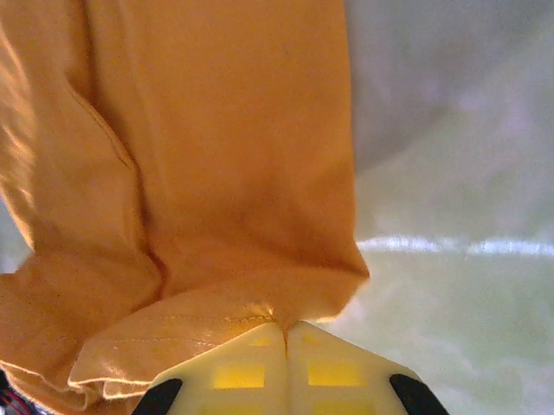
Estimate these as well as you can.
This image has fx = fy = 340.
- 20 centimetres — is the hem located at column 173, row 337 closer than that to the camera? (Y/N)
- Y
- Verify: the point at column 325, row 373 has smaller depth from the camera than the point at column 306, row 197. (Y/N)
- Y
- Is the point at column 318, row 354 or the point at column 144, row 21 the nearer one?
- the point at column 318, row 354
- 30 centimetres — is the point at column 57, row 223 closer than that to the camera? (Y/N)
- Y
